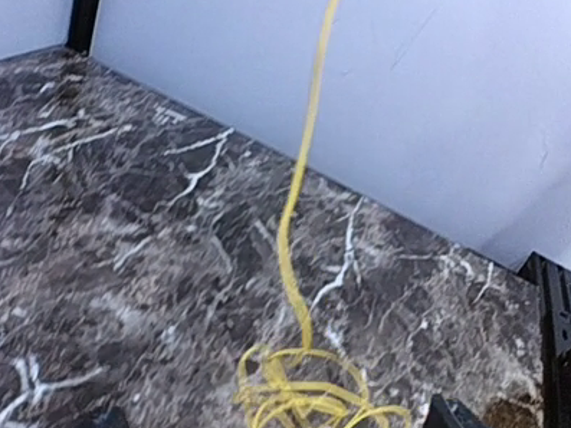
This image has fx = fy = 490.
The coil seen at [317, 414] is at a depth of 30.5 centimetres.
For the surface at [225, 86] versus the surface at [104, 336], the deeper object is the surface at [225, 86].
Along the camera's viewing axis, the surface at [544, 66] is 48.7 centimetres out.
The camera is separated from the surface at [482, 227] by 59.8 centimetres.
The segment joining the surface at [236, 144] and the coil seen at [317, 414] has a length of 33.8 centimetres.
